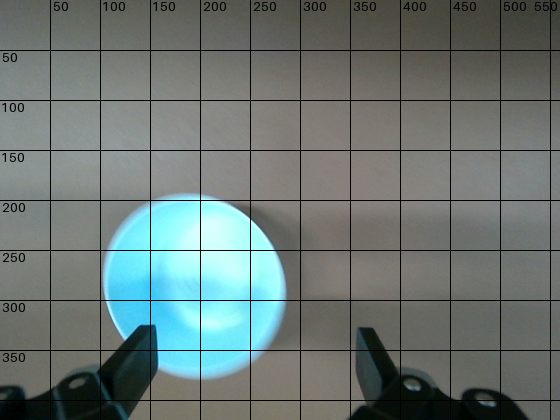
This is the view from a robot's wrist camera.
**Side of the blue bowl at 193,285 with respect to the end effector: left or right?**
left

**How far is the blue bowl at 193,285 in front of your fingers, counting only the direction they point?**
about 3.8 inches

